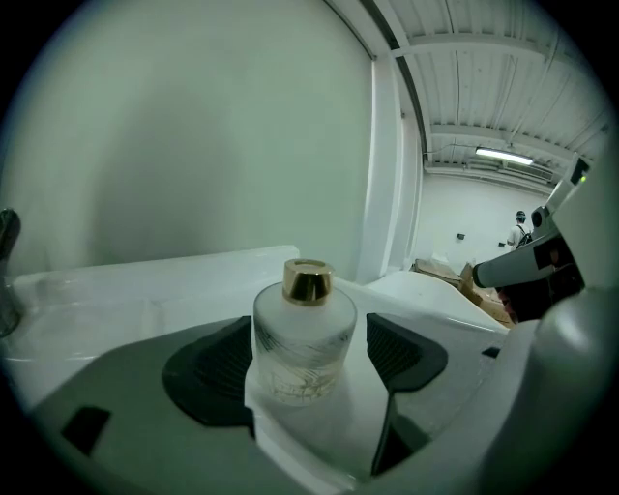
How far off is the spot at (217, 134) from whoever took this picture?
0.268 metres

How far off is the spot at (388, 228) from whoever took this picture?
0.960 metres

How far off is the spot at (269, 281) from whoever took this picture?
0.277 metres

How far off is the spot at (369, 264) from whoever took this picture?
1.057 metres

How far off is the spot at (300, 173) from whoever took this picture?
0.497 metres

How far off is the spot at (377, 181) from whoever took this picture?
0.963 metres

